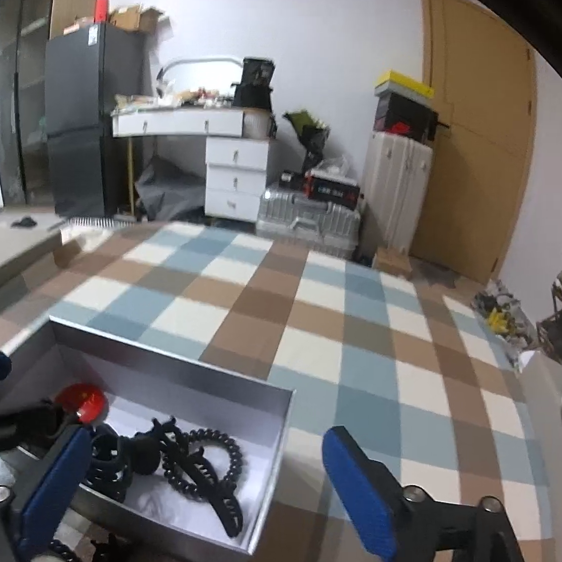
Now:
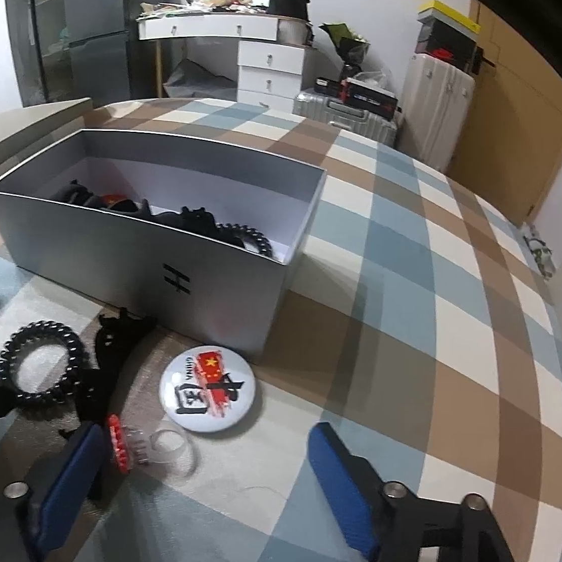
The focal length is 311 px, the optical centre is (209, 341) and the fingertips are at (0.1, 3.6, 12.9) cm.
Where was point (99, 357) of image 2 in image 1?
out of view
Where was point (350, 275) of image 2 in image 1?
[318, 466]
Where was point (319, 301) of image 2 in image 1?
[288, 504]
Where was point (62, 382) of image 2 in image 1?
out of view
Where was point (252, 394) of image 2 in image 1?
out of view
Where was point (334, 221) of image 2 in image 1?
[305, 398]
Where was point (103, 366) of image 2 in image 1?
out of view
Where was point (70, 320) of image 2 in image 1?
[63, 533]
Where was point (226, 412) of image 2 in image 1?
out of view
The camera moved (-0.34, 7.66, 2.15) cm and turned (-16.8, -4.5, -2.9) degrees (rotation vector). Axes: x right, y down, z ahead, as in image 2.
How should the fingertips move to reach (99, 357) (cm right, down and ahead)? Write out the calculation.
Match in image 1: out of view, so can't triangulate
Estimated depth ~ 14.1 cm
Right of the camera ~ -5.2 cm
Down from the camera ~ 0.7 cm
Offset = (right, down, depth) - fingertips = (-5.2, 0.7, 14.1) - (0.1, 3.6, 12.9) = (-5.3, -2.9, 1.2) cm
Would the fingertips close on that exact spot? no
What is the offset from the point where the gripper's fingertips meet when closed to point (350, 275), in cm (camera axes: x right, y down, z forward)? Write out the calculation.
Match in image 1: (318, 466)
Lens distortion: too large to triangulate
Estimated depth ~ 18.9 cm
Right of the camera ~ 9.5 cm
Down from the camera ~ -4.4 cm
Offset = (right, down, depth) - fingertips = (9.5, -4.4, 18.9) - (0.1, 3.6, 12.9) = (9.4, -8.0, 6.0) cm
Would the fingertips close on that exact spot? no
